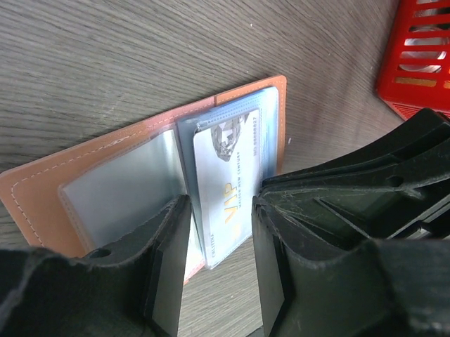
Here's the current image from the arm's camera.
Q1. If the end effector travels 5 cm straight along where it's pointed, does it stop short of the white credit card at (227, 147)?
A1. no

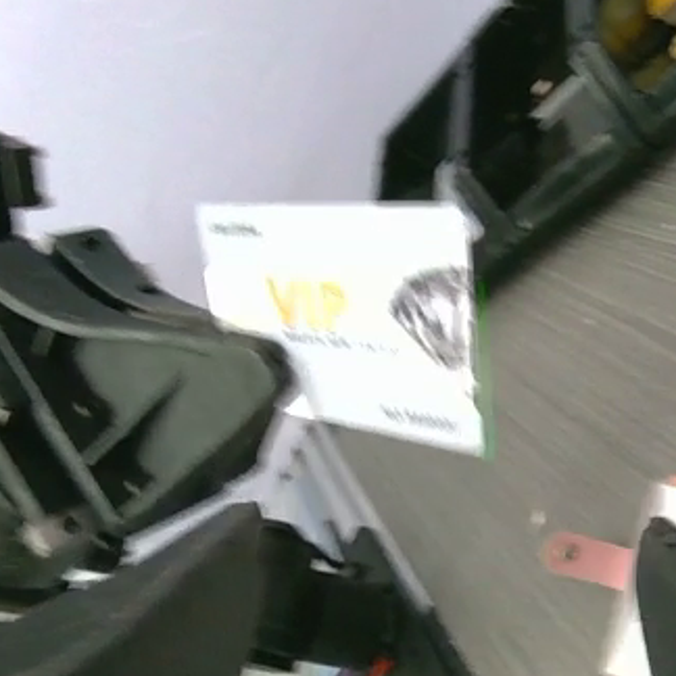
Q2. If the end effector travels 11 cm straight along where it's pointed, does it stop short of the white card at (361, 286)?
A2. no

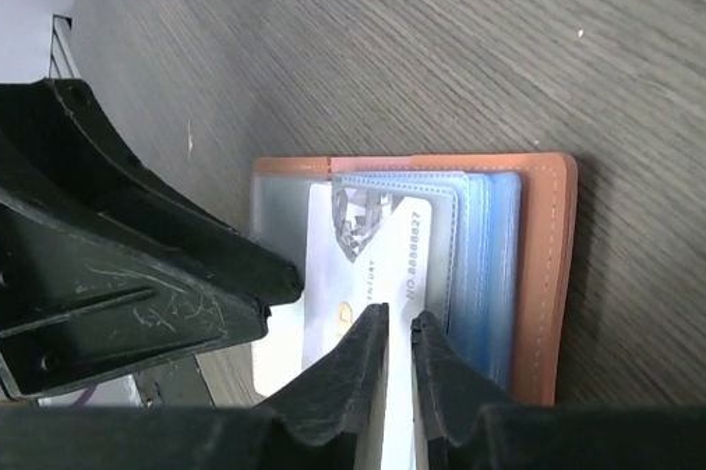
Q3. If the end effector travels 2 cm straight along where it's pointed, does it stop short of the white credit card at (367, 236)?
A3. yes

